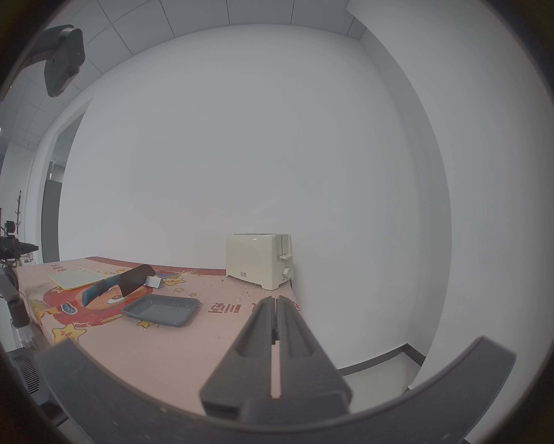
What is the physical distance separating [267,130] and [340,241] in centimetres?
64.4

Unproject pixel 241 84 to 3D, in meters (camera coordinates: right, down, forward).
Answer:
(-0.204, -0.801, 0.674)

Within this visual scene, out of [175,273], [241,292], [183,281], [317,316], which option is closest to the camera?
[241,292]

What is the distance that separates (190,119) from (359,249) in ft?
3.67

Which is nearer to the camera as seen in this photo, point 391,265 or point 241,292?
point 241,292

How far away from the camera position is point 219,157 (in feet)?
2.16

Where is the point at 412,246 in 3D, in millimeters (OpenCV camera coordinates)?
(794, 146, 695)

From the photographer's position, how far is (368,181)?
0.70 metres

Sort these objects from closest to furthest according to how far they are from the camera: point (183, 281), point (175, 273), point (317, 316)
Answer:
point (183, 281), point (175, 273), point (317, 316)

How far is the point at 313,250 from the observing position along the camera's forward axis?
2.181 ft

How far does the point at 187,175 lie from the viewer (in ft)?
2.12

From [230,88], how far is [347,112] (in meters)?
0.69

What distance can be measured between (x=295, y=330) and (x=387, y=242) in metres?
0.85

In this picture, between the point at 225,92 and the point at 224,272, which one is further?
the point at 225,92

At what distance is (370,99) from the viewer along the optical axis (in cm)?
72.8

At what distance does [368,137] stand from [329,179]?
38.8cm

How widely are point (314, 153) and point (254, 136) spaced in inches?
12.04

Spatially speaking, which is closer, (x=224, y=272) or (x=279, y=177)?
(x=224, y=272)

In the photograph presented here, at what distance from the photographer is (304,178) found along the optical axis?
0.68 meters

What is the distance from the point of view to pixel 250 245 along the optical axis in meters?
0.46

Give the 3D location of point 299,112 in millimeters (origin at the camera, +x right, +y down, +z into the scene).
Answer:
(119, -585, 692)

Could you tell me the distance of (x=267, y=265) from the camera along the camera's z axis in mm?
419

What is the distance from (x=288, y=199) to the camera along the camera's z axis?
0.67 metres
